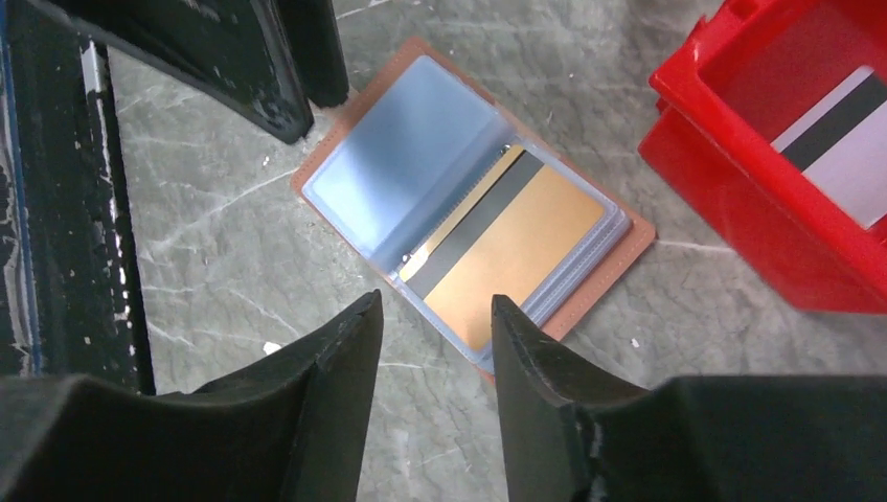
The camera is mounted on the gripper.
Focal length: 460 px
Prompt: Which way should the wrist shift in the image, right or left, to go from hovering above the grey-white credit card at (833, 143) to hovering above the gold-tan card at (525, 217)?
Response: left

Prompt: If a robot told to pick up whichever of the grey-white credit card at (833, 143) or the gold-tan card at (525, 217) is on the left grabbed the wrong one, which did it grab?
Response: the grey-white credit card

